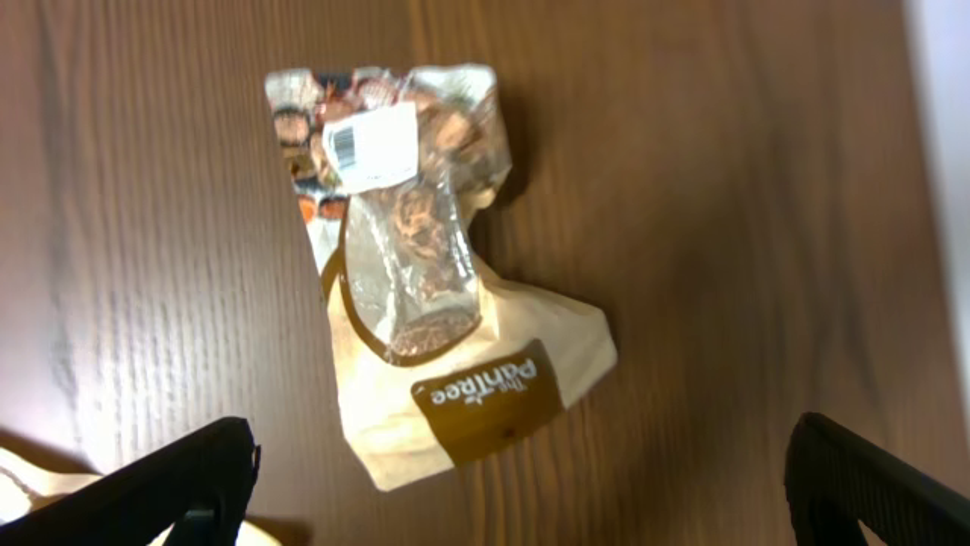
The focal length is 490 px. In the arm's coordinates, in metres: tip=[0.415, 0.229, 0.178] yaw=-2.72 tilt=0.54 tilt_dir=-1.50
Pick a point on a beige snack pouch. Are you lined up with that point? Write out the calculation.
Beige snack pouch: at (473, 354)
Spot straight below the gripper: (424, 358)
Gap right in the picture ≈ 0.023 m
Gap up in the picture ≈ 0.003 m
Picture right, in the arm's axes = (cos(yaw), sin(yaw)) = (cos(-2.72), sin(-2.72)) = (-0.912, -0.409)
Picture up, in the arm's axes = (-sin(yaw), cos(yaw)) = (0.409, -0.912)
Move = gap right · picture right + gap up · picture up = 0.023 · (-0.912, -0.409) + 0.003 · (0.409, -0.912) = (-0.020, -0.012) m
Target = tip + move = (0.415, 0.229) + (-0.020, -0.012) = (0.395, 0.217) m
Distance to move = √((-0.020)² + (-0.012)²) = 0.023 m
Lined up (within 0.02 m)? 0.023 ≥ 0.02, so no
